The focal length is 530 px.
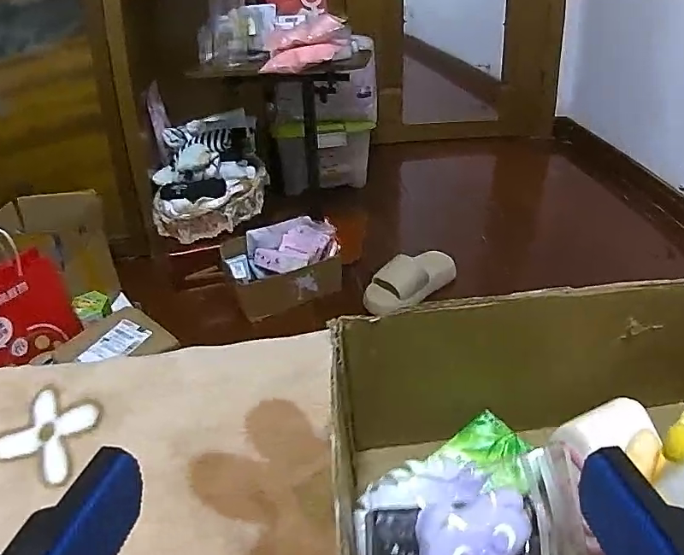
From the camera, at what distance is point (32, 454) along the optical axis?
310 millimetres

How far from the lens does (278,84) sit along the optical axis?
55.28 inches

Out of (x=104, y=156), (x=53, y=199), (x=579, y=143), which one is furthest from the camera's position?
(x=579, y=143)

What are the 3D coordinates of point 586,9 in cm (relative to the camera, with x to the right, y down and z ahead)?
(92.4, -104.2, 167.8)

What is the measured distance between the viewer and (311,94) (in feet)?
3.829

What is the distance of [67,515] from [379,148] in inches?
76.41

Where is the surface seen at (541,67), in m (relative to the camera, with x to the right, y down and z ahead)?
(0.777, -0.836, 1.859)

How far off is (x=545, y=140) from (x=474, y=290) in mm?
1176

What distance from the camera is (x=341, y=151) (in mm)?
1509

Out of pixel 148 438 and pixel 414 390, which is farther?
pixel 148 438

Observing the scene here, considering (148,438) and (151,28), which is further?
(151,28)

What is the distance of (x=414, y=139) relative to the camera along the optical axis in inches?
78.44

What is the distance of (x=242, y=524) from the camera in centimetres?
26.8

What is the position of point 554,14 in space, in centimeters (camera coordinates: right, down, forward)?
(80.5, -102.8, 173.4)

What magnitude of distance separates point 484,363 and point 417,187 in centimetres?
144.5

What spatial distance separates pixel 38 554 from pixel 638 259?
60.80 inches

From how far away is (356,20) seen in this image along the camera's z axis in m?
1.659

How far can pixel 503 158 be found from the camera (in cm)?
189.0

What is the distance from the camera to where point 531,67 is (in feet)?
6.096

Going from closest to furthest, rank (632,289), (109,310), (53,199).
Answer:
(632,289) < (109,310) < (53,199)

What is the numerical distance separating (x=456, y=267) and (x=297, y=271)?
428mm

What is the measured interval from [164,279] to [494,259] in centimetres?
83.0
